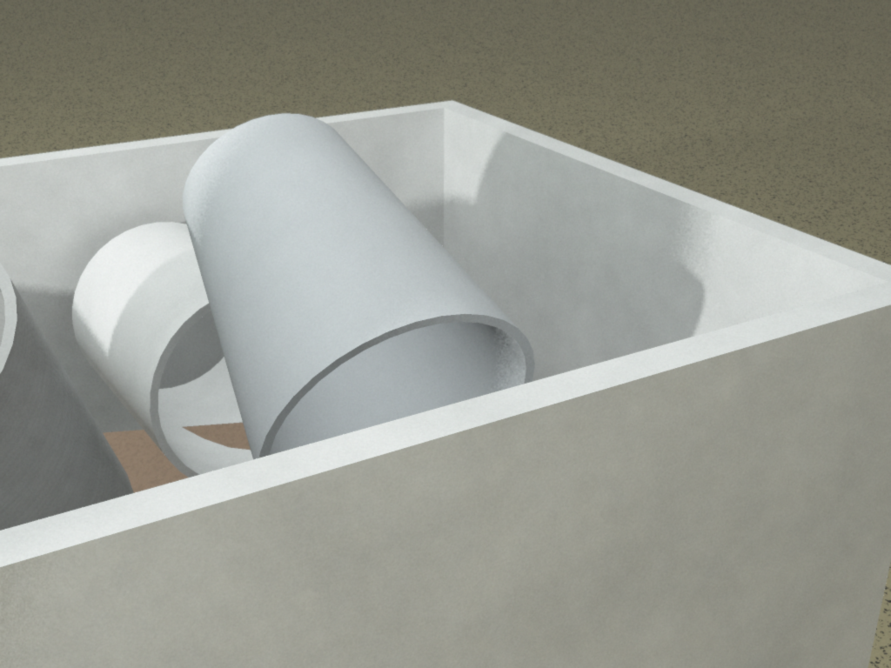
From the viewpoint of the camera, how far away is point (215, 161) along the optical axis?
0.350m

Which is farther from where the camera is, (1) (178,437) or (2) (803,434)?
(1) (178,437)

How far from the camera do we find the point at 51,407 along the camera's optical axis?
0.958 ft

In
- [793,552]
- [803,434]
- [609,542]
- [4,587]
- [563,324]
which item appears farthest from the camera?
[563,324]

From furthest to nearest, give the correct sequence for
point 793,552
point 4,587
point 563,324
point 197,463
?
point 563,324 > point 197,463 > point 793,552 > point 4,587

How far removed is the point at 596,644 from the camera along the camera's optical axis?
30.7 cm

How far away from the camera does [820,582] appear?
0.357m

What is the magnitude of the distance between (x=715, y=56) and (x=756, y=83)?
22.6 centimetres

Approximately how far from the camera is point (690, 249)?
0.412 meters

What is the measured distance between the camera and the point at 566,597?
293mm

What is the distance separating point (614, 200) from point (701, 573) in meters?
0.179

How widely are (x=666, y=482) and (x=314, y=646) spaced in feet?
0.350

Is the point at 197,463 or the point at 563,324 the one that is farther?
the point at 563,324

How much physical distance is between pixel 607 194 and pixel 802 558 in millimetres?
173

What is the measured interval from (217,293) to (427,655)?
128mm

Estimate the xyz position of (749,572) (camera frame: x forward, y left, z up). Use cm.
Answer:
(33.3, -9.4, -7.4)

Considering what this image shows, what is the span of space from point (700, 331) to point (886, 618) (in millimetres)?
211

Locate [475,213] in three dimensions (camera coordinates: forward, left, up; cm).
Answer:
(54.6, -1.5, 6.1)

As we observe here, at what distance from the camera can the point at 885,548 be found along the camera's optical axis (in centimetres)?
37.0

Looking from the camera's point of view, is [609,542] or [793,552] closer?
[609,542]

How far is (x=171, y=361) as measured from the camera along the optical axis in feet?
1.647

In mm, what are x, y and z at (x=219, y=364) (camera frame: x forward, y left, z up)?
(512, 108, -15)

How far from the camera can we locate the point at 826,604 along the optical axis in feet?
1.193
